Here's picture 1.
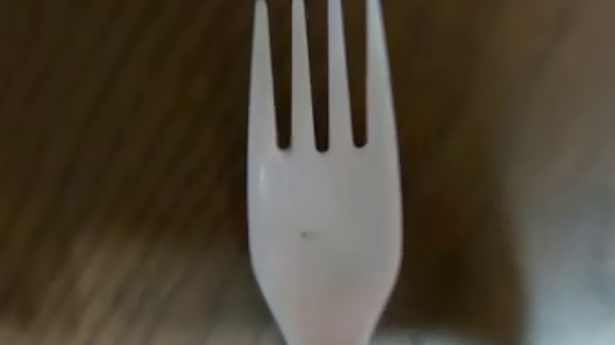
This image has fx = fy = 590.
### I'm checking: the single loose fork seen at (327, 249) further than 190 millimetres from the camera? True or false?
false

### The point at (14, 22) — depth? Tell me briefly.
I'd estimate 97 millimetres.

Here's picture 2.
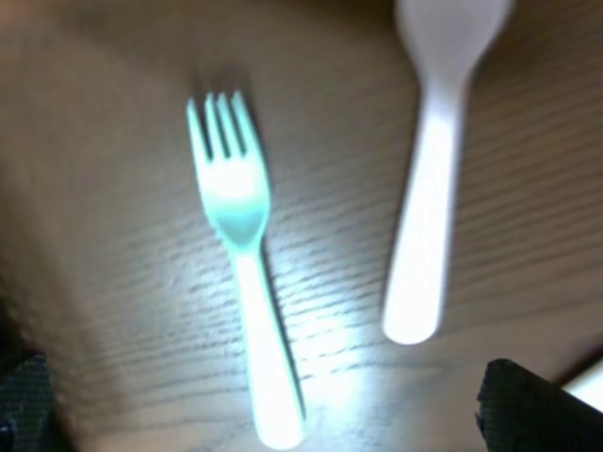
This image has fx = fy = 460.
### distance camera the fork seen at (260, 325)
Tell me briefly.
Roughly 194 millimetres from the viewpoint.

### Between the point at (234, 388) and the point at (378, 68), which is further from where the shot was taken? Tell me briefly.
The point at (234, 388) is the farther one.

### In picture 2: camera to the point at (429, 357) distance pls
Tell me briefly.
I'd say 204 millimetres.

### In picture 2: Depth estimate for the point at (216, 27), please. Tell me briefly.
154 millimetres or so.

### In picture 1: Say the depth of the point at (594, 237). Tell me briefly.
Maybe 100 millimetres.

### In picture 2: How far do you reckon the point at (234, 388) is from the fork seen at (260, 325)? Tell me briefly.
About 38 millimetres, straight-line.

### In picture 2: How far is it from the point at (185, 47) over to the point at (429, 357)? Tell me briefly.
Somewhere around 160 millimetres.

